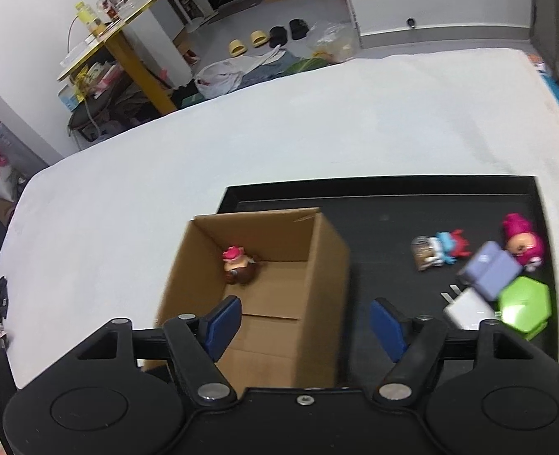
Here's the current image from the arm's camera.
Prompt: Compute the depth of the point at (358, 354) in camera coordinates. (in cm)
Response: 28.4 centimeters

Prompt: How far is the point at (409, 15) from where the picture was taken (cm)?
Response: 109.4 centimeters

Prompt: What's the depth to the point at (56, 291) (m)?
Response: 0.569 meters

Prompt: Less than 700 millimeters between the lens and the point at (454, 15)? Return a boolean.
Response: False

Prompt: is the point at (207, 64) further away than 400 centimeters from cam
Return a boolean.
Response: False

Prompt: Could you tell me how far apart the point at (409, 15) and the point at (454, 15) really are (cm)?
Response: 22.3 centimeters

